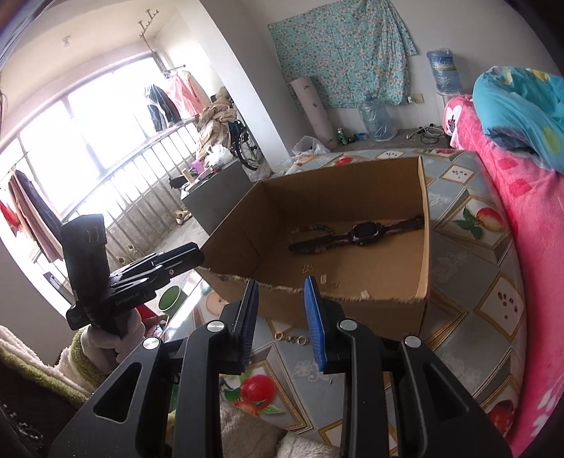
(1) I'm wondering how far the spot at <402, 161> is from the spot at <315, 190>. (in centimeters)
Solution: 16.2 centimeters
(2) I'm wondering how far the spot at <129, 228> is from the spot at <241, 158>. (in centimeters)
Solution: 150.7 centimeters
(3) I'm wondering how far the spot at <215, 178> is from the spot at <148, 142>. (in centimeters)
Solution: 139.3 centimeters
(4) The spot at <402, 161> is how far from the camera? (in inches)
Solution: 10.1 inches
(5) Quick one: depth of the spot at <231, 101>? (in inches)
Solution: 79.4 inches
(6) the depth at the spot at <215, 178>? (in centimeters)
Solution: 159.3 centimeters
